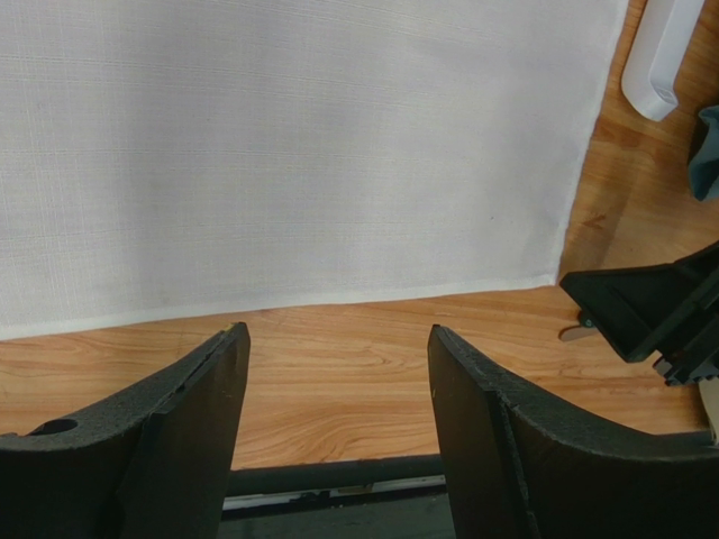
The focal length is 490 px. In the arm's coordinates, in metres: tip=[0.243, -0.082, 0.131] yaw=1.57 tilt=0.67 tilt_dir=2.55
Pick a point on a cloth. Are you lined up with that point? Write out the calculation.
Cloth: at (142, 160)
Where the gripper would land, going straight down: (244, 234)
Error right in the picture ≈ -0.047 m
Error up in the picture ≈ 0.041 m
Picture right, in the arm's axes = (cos(yaw), sin(yaw)) = (cos(1.57), sin(1.57)) = (0.001, 1.000)
Picture up, in the arm's axes = (-sin(yaw), cos(yaw)) = (-1.000, 0.001)
Move = error right × picture right + error up × picture up = -0.047 × (0.001, 1.000) + 0.041 × (-1.000, 0.001) = (-0.041, -0.047) m
Target = tip + move = (0.243, -0.082) + (-0.041, -0.047) = (0.202, -0.129) m
Distance to move = √((-0.041)² + (-0.047)²) = 0.062 m
Lined up (within 0.02 m)? 0.062 ≥ 0.02, so no
